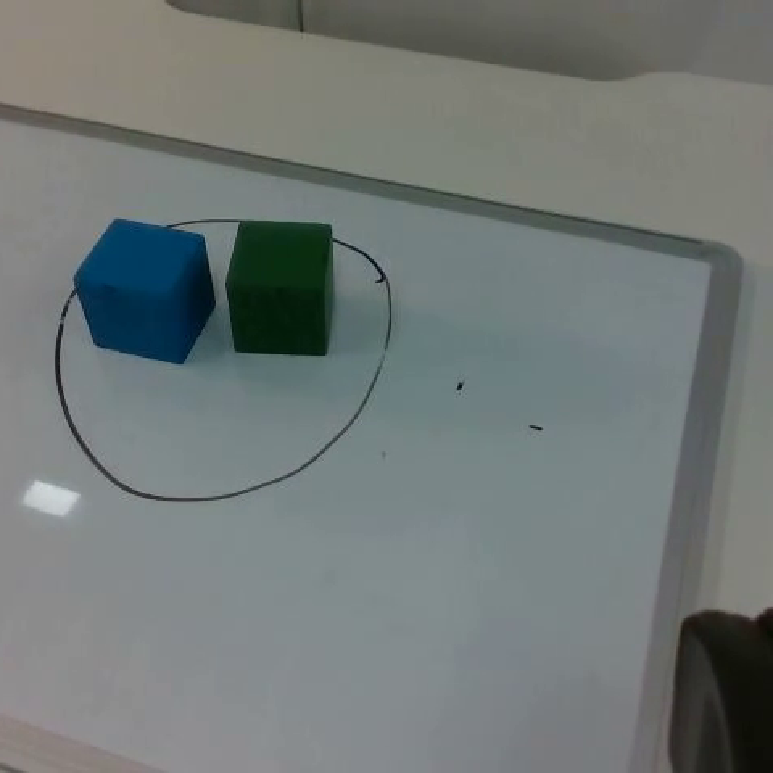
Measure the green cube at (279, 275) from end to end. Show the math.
True size ≈ 6.7 cm
Edges: (277, 353), (281, 223)
Size in pixels = √((281 - 277)² + (353 - 223)²) = 130 px
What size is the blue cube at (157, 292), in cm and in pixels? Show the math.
True size ≈ 7.5 cm
Edges: (76, 276), (214, 304)
Size in pixels = √((214 - 76)² + (304 - 276)²) = 141 px
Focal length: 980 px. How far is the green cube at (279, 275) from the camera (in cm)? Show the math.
Distance from the camera = focal length · true size / size in pixels = 980 · 6.7 / 130 = 50.5 cm
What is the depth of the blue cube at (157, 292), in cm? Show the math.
Distance from the camera = focal length · true size / size in pixels = 980 · 7.5 / 141 = 52.1 cm
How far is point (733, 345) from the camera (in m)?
0.53
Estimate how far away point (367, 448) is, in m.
0.47
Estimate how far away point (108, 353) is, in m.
0.52
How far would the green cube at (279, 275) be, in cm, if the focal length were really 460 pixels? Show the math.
Distance from the camera = focal length · true size / size in pixels = 460 · 6.7 / 130 = 23.7 cm
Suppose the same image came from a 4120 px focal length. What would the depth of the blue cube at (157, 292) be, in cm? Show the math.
Distance from the camera = focal length · true size / size in pixels = 4120 · 7.5 / 141 = 219.1 cm
